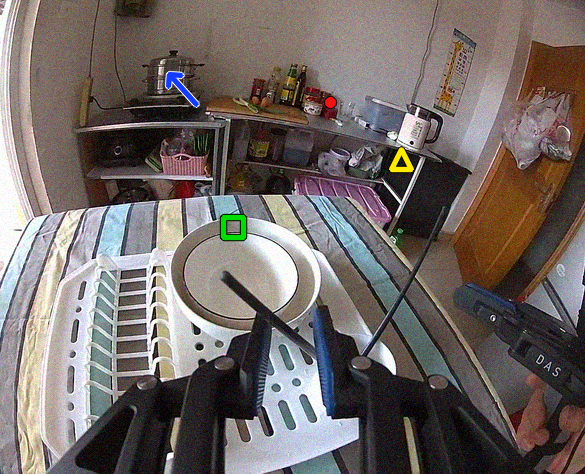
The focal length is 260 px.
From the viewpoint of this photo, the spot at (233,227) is 0.299 metres away.
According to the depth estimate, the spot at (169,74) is 0.884 metres from the camera.
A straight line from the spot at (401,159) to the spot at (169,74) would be 1.395 metres long.
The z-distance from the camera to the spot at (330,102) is 1.373 metres.
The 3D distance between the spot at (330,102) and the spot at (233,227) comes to 1.372 metres.
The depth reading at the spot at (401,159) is 1.473 metres.
